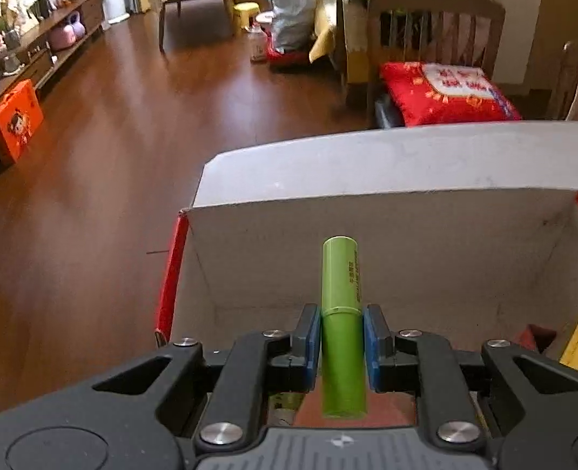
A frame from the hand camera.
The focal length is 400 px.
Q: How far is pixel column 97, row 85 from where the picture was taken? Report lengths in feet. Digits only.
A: 8.0
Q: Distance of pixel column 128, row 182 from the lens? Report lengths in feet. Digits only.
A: 5.5
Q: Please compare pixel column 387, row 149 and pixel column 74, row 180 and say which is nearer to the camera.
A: pixel column 387, row 149
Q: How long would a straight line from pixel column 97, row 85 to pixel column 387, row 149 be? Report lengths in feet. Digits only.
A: 8.7
